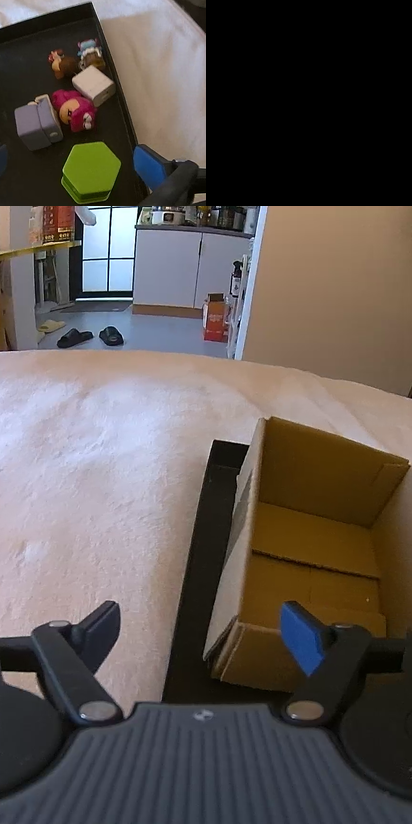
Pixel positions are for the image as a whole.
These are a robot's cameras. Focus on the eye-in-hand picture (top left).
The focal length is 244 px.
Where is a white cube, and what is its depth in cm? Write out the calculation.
Pixel: (92, 85)
Edge pixels: (80, 72), (109, 98)
Size in the image = sqrt((109 - 80)^2 + (98 - 72)^2) = 39 px
Actual size ≈ 5.3 cm
Depth = focal length * actual size / size in the image = 244 * 5.3 / 39 = 33.2 cm
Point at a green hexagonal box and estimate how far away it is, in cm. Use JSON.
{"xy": [91, 174], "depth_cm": 19.9}
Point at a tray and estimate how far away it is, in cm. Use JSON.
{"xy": [5, 68], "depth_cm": 40.1}
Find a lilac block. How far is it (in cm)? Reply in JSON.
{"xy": [34, 124], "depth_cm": 26.0}
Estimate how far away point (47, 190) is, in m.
0.24
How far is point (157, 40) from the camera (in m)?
0.35
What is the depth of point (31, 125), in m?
0.26
